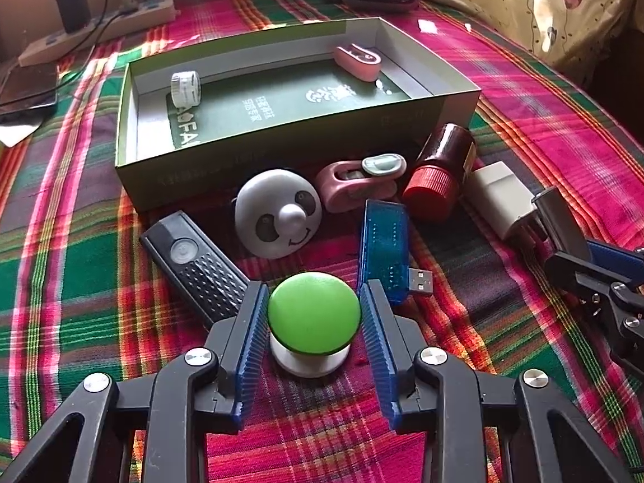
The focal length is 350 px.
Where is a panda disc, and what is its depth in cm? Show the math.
Location: (278, 213)
Edge pixels: (237, 234), (316, 191)
Size in the image = √((316 - 237)² + (234 - 191)²) = 90 px
Real size ≈ 4.4 cm
Distance from the camera = focal length × real size / size in the image = 350 × 4.4 / 90 = 17.1 cm
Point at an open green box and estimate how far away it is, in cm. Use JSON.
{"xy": [290, 157], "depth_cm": 19.8}
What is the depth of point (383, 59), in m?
0.31
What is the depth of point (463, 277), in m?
0.16
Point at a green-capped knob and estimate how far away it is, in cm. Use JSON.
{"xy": [314, 314], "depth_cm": 11.7}
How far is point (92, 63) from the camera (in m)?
0.34
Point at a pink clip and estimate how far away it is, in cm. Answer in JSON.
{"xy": [358, 62], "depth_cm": 27.5}
